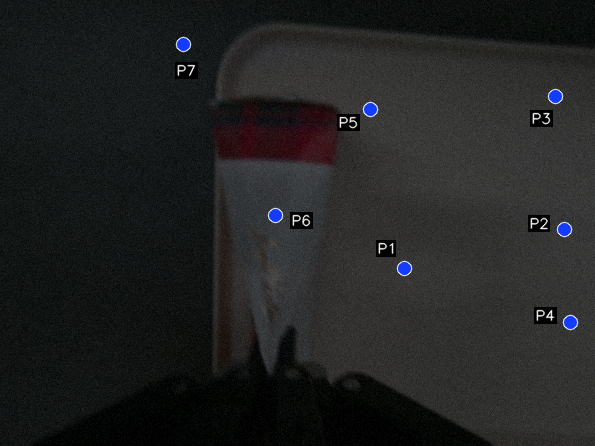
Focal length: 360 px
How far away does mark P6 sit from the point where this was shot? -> About 129 mm.
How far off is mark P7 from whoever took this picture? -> About 205 mm.
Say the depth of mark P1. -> About 237 mm.
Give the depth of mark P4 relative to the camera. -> About 247 mm.
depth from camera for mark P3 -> About 213 mm.
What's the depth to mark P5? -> About 213 mm.
